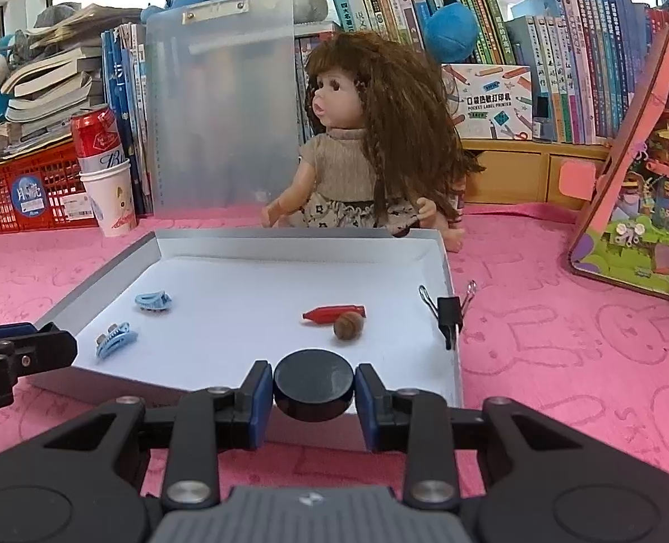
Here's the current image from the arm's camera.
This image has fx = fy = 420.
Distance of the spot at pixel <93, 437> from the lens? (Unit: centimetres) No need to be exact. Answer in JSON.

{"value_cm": 7}

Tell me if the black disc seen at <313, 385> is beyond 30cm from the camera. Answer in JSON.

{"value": false}

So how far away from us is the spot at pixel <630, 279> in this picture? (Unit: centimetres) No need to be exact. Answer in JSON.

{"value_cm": 32}

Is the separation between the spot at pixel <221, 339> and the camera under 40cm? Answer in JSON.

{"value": true}

